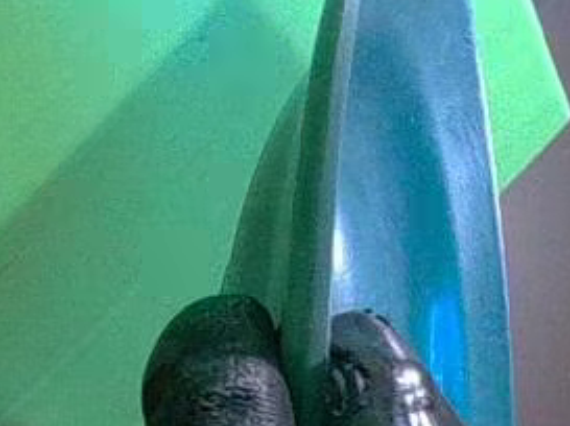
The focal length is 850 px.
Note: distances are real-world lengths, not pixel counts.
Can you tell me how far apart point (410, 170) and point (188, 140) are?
256 millimetres

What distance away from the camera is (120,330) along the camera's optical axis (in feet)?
1.620

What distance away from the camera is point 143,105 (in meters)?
0.435

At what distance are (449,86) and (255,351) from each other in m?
0.158

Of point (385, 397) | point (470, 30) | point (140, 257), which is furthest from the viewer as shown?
point (140, 257)

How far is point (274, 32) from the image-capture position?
46.0 centimetres

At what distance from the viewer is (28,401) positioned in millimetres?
479

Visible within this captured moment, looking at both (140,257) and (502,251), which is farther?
(140,257)

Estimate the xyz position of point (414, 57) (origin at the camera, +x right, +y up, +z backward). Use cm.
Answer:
(3.0, 3.6, -20.6)

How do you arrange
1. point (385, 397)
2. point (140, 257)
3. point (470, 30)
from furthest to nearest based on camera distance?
point (140, 257) > point (470, 30) > point (385, 397)

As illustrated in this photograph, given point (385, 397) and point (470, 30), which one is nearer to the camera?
point (385, 397)

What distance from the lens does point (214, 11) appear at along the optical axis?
43.3 cm

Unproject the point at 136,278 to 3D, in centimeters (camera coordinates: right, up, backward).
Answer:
(-8.5, -3.8, -48.4)

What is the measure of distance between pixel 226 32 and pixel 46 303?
0.572 feet

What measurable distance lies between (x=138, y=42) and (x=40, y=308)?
0.503ft

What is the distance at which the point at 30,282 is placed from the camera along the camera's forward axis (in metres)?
0.445

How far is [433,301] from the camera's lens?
245mm

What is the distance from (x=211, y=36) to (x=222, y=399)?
1.264ft

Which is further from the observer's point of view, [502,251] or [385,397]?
[502,251]

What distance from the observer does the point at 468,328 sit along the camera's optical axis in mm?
257

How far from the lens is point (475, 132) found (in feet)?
0.781

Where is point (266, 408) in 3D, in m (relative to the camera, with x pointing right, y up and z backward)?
(-0.002, -0.016, -0.071)
